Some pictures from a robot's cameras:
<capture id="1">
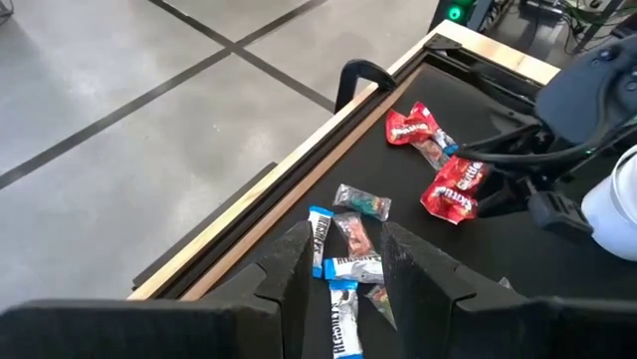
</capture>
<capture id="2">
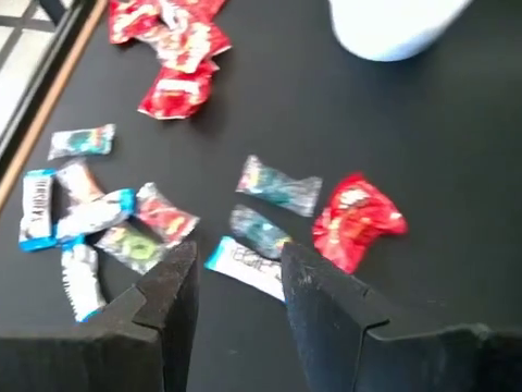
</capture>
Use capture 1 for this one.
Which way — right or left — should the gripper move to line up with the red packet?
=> right
